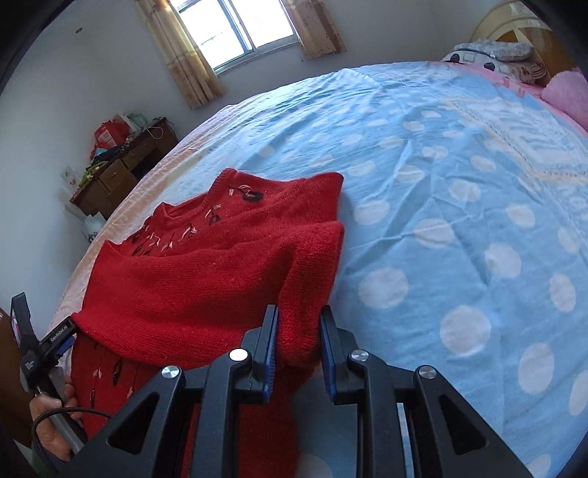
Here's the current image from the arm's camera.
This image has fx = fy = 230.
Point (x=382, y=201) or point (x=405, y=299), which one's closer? point (x=405, y=299)
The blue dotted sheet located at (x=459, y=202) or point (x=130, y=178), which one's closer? blue dotted sheet located at (x=459, y=202)
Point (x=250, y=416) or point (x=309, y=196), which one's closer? point (x=250, y=416)
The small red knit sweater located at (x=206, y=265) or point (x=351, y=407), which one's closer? point (x=351, y=407)
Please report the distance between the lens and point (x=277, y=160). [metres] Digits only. 0.279
